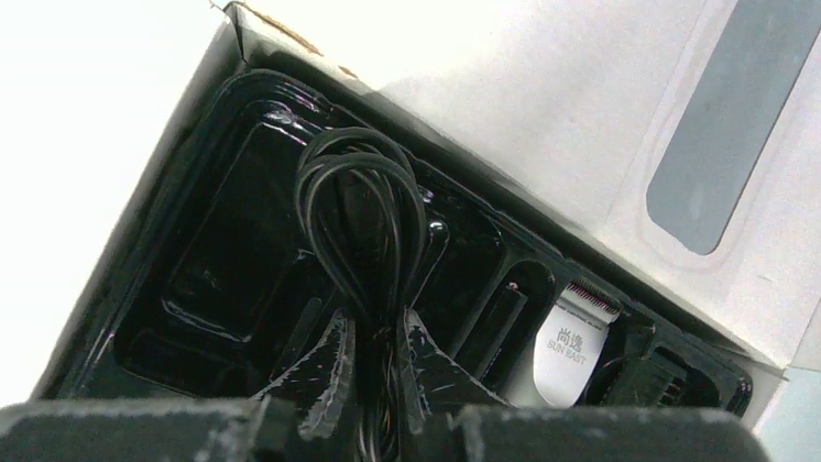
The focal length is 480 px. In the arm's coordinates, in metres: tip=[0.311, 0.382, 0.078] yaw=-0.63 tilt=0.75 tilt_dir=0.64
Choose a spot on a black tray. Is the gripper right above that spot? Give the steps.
Black tray: at (186, 283)
Going straight down, the gripper lands at: (378, 317)
Offset right in the image: about -0.062 m
Offset up in the image: about 0.005 m
Image right, in the arm's axes = (cos(yaw), sin(yaw)) = (cos(-0.63), sin(-0.63)) = (0.808, -0.589)
Image up, in the arm's axes = (-sin(yaw), cos(yaw)) = (0.589, 0.808)
Move = offset right * image right + offset up * image up = -0.062 * (0.808, -0.589) + 0.005 * (0.589, 0.808) = (-0.047, 0.041) m
Target = tip + move = (0.311, 0.382) + (-0.047, 0.041) = (0.264, 0.423) m
Length of the move = sqrt((-0.047)^2 + 0.041^2) = 0.062 m
Lined up (within 0.02 m)? 0.062 >= 0.02, so no
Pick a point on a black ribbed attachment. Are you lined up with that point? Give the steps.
Black ribbed attachment: at (653, 375)
Going straight down, the gripper lands at: (378, 317)
Offset right in the image: about 0.126 m
Offset up in the image: about -0.041 m
Image right, in the arm's axes = (cos(yaw), sin(yaw)) = (cos(-0.63), sin(-0.63)) = (0.808, -0.589)
Image up, in the arm's axes = (-sin(yaw), cos(yaw)) = (0.589, 0.808)
Move = offset right * image right + offset up * image up = 0.126 * (0.808, -0.589) + (-0.041) * (0.589, 0.808) = (0.078, -0.107) m
Target = tip + move = (0.311, 0.382) + (0.078, -0.107) = (0.389, 0.275) m
Length of the move = sqrt(0.078^2 + (-0.107)^2) = 0.132 m
Lined up (within 0.02 m)? 0.132 >= 0.02, so no
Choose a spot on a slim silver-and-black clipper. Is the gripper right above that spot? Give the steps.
Slim silver-and-black clipper: at (571, 343)
Going straight down, the gripper lands at: (378, 317)
Offset right in the image: about 0.088 m
Offset up in the image: about -0.025 m
Image right, in the arm's axes = (cos(yaw), sin(yaw)) = (cos(-0.63), sin(-0.63)) = (0.808, -0.589)
Image up, in the arm's axes = (-sin(yaw), cos(yaw)) = (0.589, 0.808)
Move = offset right * image right + offset up * image up = 0.088 * (0.808, -0.589) + (-0.025) * (0.589, 0.808) = (0.056, -0.072) m
Target = tip + move = (0.311, 0.382) + (0.056, -0.072) = (0.367, 0.310) m
Length of the move = sqrt(0.056^2 + (-0.072)^2) = 0.091 m
Lined up (within 0.02 m)? 0.091 >= 0.02, so no
